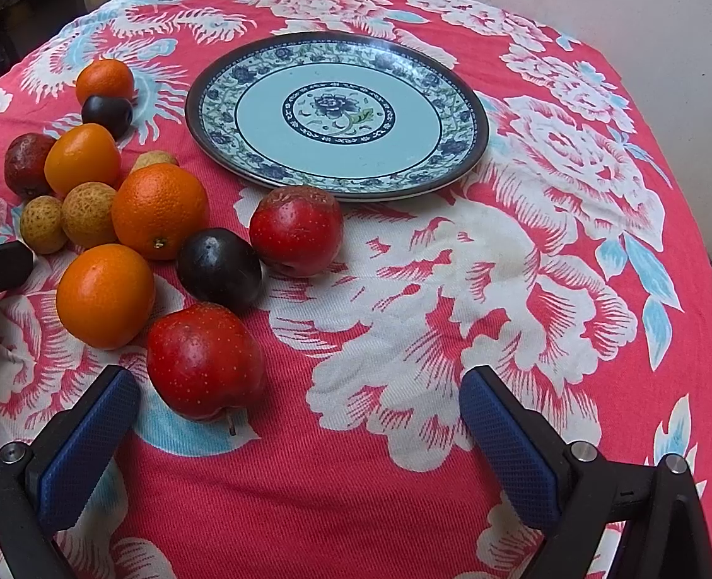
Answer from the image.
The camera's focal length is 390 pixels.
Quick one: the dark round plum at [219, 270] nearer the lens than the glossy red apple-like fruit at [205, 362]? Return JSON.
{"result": false}
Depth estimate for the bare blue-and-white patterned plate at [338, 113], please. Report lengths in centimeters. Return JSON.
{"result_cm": 18.0}
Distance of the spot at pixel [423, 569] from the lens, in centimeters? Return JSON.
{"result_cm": 9.0}
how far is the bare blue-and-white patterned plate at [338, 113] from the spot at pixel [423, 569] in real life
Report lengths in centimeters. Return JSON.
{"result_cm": 19.3}
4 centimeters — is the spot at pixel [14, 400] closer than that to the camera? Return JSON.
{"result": false}
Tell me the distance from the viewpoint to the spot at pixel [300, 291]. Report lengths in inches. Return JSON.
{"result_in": 5.1}
